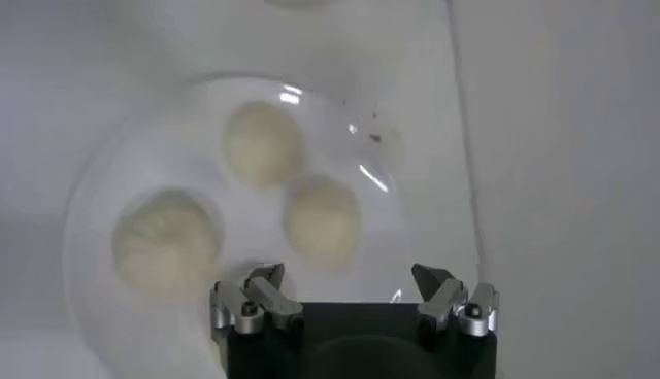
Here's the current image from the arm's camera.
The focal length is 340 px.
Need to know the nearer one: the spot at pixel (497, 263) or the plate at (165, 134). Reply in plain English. Between the plate at (165, 134) and the spot at pixel (497, 263), the nearer to the camera turns out to be the plate at (165, 134).
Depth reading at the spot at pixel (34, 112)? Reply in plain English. From the viewpoint of this photo, the spot at pixel (34, 112) is 283 mm away.
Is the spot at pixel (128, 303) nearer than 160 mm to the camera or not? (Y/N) N.
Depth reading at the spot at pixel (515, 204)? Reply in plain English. The z-distance from the camera to the spot at pixel (515, 204) is 435 mm.
